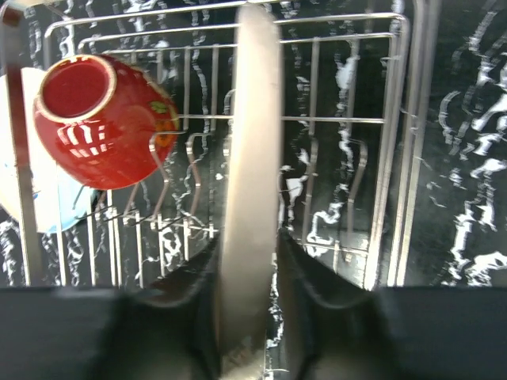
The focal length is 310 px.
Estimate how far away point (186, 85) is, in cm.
31.7
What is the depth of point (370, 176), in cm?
27.1
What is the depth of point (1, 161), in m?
0.42
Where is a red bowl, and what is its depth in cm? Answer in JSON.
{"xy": [99, 108], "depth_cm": 21.8}
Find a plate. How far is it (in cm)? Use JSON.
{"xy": [43, 165], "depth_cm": 39.5}
